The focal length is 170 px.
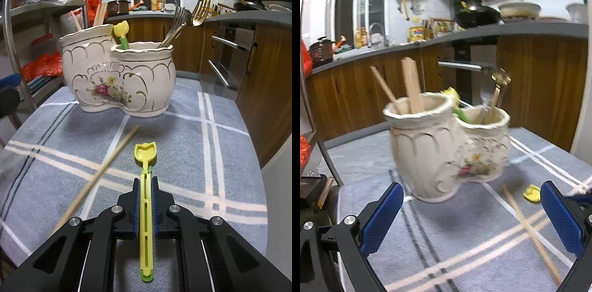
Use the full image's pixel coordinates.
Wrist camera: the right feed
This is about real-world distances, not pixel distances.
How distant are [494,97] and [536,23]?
354 mm

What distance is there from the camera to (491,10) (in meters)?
0.834

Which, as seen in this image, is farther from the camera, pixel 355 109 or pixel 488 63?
pixel 355 109

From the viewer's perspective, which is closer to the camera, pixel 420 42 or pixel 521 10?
pixel 521 10

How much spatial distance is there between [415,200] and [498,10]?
154.0 cm

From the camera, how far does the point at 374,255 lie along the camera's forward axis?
0.538 ft

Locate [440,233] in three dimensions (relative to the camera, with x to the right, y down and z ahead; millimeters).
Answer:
(-10, 108, 191)

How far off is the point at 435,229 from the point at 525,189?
0.471 ft

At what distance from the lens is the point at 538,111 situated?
1.699 ft

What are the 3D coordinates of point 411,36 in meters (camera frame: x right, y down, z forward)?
(-0.419, -1.173, 1.568)

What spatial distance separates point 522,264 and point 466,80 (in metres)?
0.889

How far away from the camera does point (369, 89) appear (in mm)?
1382

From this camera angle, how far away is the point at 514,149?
31.8cm

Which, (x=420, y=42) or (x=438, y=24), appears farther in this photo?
(x=438, y=24)

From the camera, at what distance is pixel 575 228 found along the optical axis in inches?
2.21

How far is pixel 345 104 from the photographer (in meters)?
1.336

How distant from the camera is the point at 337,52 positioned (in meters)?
1.485
